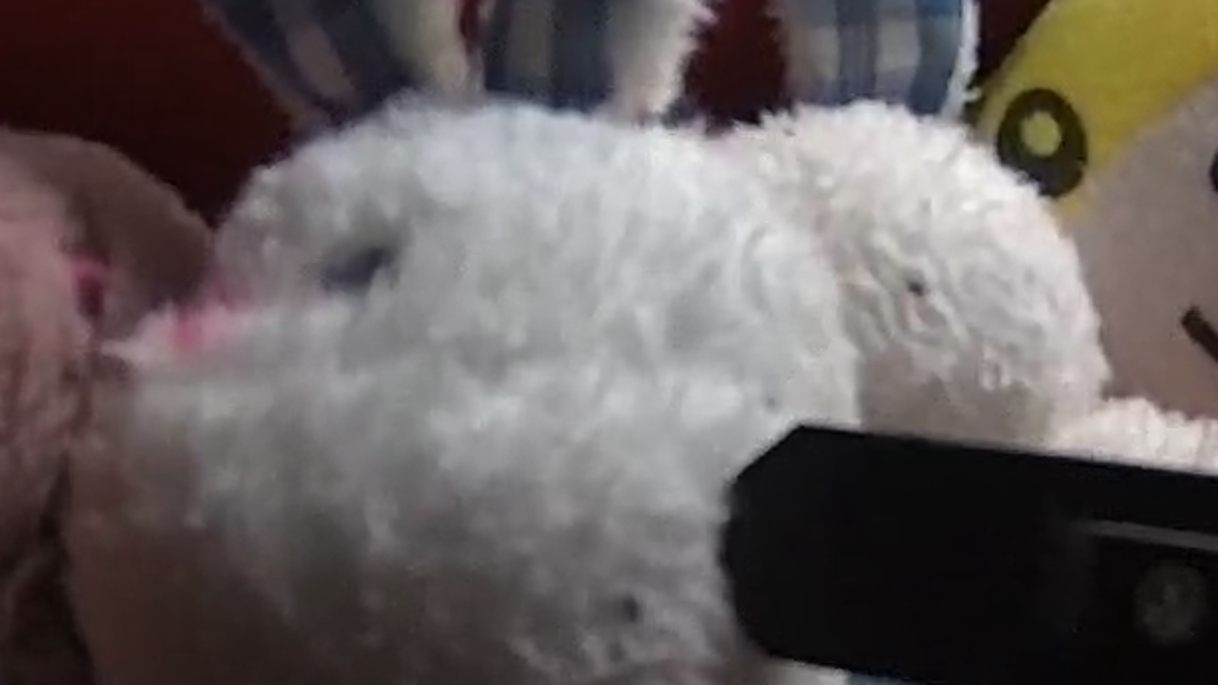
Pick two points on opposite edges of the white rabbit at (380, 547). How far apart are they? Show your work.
Physical span ≈ 6.8 cm
Opposite edges: (90, 647), (857, 385)
Span in pixels = √((857 - 90)² + (647 - 385)²) = 811 px
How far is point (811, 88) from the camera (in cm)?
21.2
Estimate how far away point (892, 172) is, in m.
0.169
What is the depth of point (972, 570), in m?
0.100
